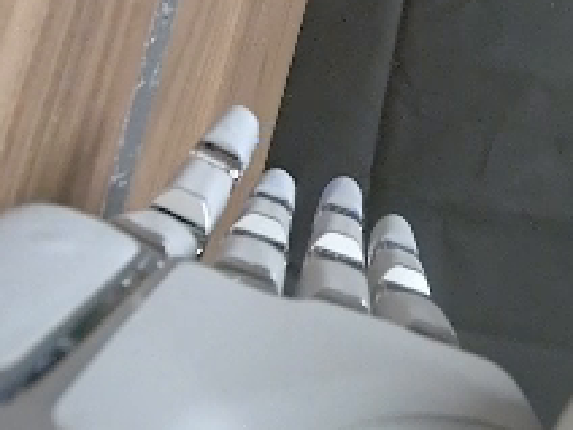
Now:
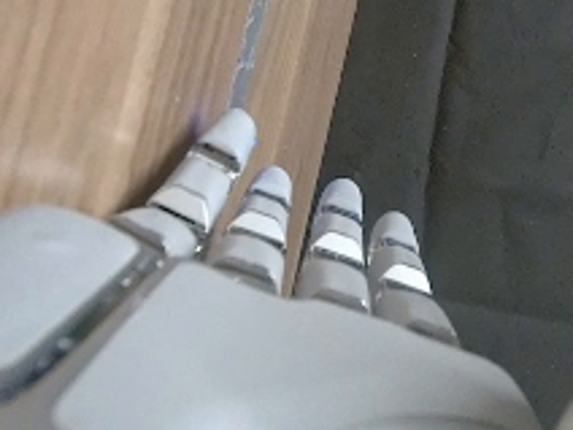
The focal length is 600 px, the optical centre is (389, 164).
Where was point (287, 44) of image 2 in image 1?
[206, 61]
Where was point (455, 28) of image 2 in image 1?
[399, 45]
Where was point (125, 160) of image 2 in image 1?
out of view
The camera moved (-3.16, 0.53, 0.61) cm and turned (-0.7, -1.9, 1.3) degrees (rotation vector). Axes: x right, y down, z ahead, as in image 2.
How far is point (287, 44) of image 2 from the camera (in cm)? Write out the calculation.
Same point in image 1: (206, 61)
Lens distortion: small, but non-square pixels can throw off triangulation
Estimated depth ≈ 29.0 cm
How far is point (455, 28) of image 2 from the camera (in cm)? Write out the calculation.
Same point in image 1: (399, 45)
Lens distortion: small, but non-square pixels can throw off triangulation
Estimated depth ≈ 49.4 cm
